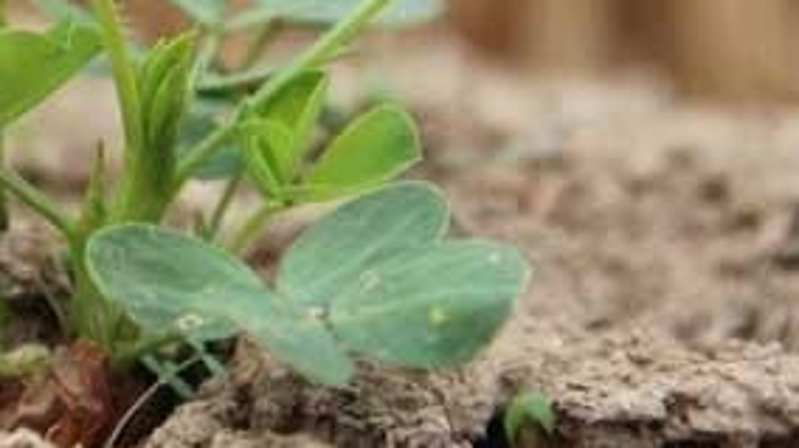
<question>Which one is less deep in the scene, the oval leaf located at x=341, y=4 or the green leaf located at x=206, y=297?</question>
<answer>green leaf</answer>
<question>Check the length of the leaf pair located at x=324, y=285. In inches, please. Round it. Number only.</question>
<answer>2</answer>
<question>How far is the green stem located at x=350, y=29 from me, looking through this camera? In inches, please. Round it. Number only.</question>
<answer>21</answer>
